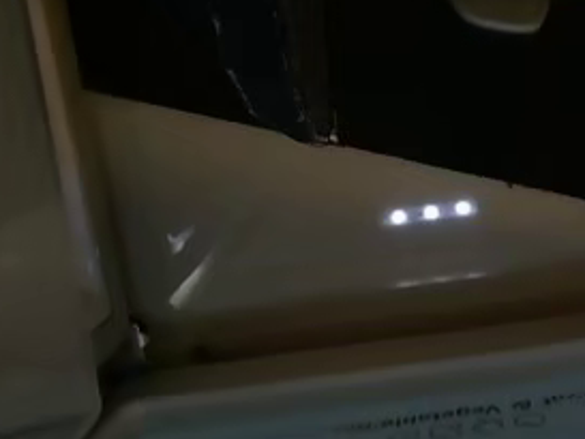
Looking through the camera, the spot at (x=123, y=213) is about 624 millimeters away.
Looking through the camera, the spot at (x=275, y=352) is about 633 millimeters away.
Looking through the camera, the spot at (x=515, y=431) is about 477 millimeters away.
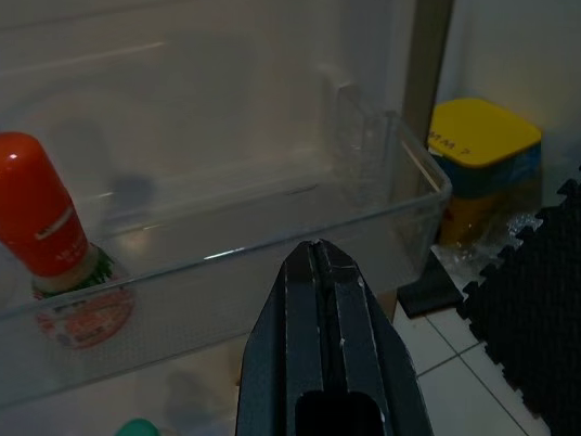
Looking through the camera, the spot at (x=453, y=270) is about 1000 millimeters away.
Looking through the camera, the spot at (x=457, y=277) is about 989 millimeters away.
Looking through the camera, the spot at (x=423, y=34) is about 252 millimeters away.
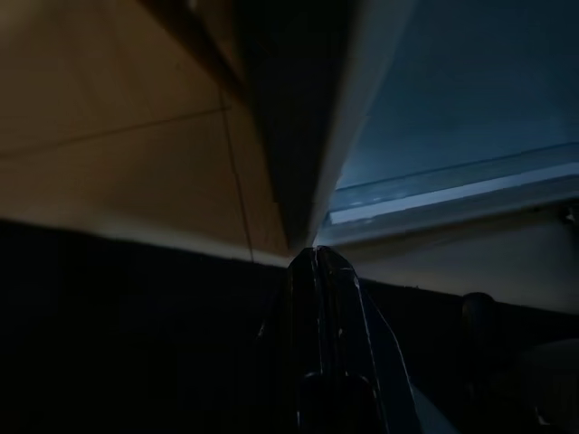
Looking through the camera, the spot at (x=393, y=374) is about 66 millimeters away.
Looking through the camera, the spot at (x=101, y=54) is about 771 millimeters away.
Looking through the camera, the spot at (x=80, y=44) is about 779 millimeters away.
